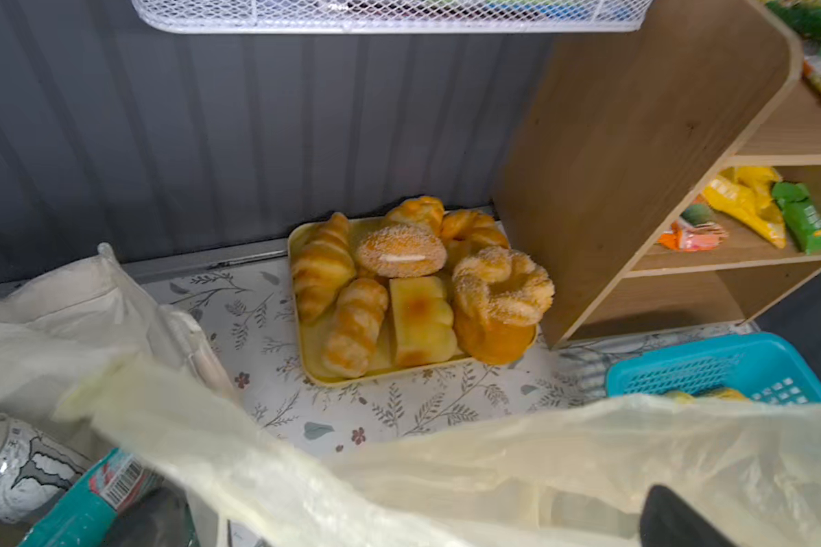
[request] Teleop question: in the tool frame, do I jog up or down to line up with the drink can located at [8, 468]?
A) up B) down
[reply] B
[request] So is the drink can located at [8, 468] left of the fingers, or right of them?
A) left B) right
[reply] A
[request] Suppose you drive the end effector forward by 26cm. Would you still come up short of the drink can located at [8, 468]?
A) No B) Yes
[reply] A
